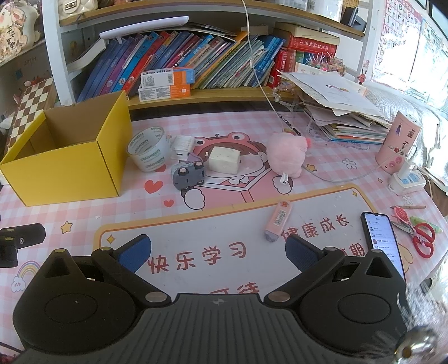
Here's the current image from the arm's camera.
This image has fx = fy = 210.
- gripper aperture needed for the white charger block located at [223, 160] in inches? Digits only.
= 2.2
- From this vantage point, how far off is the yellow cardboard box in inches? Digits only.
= 10.1
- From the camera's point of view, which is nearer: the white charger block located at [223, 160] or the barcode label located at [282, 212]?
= barcode label
